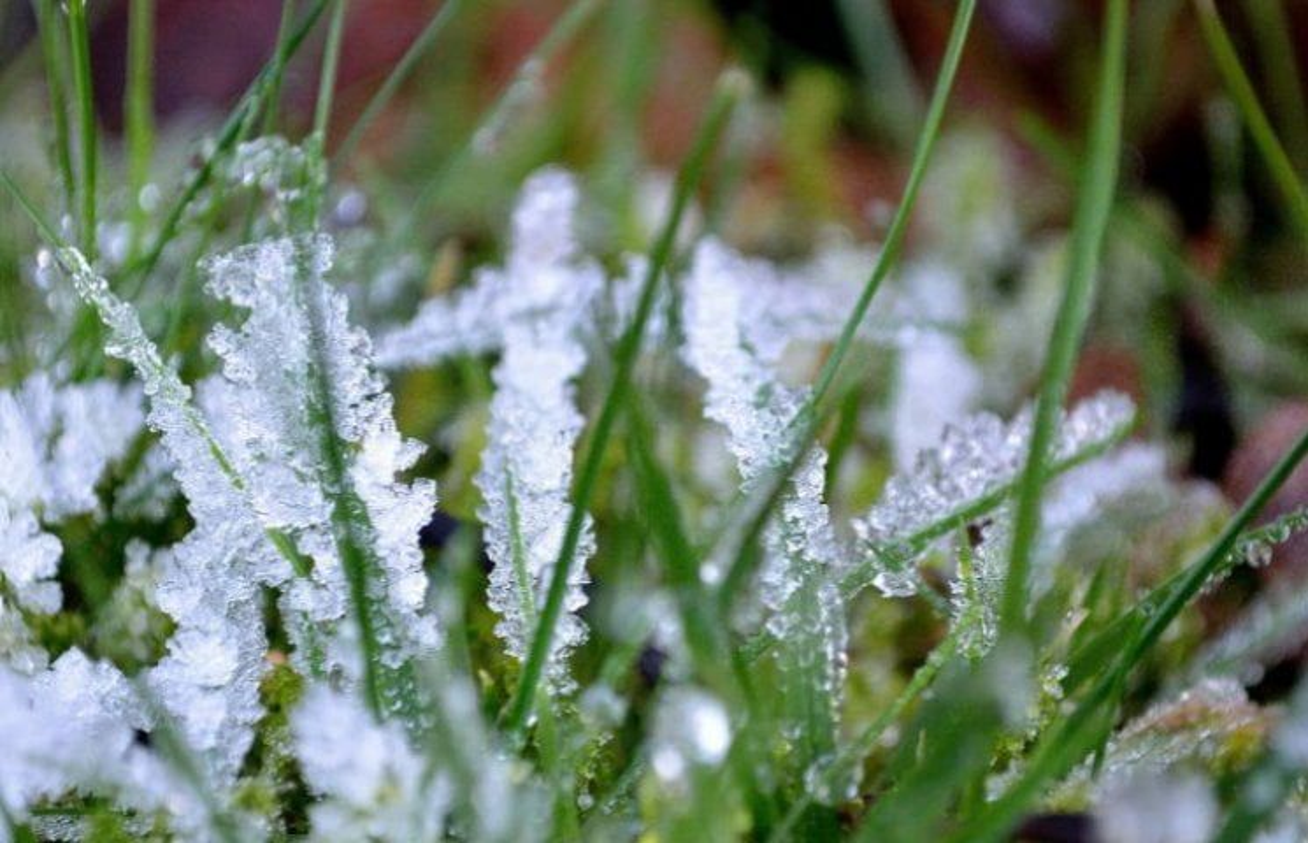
Input: What's the physical length of the hoarfrost clump located at (536, 420), in cm? No need to be exact.
Output: 3
Input: closest to cam between the hoarfrost clump located at (536, 420) and the plant stem located at (622, 387)?
Output: plant stem
